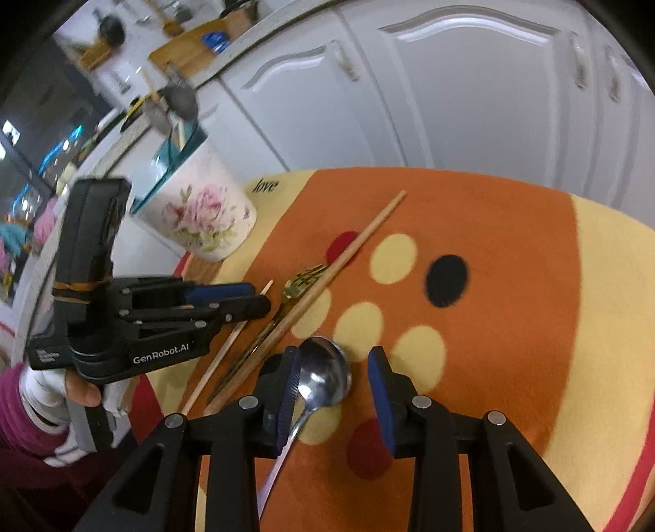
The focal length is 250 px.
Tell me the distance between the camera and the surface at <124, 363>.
around 0.088 m
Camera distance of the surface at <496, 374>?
around 0.102 m
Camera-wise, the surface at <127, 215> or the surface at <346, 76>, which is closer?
the surface at <346, 76>
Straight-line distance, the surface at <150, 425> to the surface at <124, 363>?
around 0.179 m
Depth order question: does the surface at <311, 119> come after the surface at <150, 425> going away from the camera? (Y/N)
Y
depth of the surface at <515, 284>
around 0.118 m
